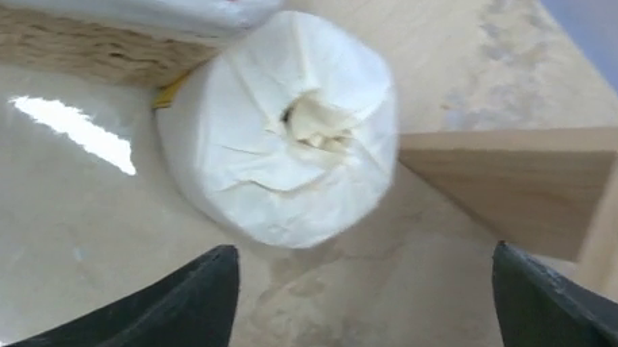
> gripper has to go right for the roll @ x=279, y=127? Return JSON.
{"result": false}
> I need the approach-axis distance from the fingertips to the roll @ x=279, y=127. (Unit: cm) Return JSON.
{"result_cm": 9.7}
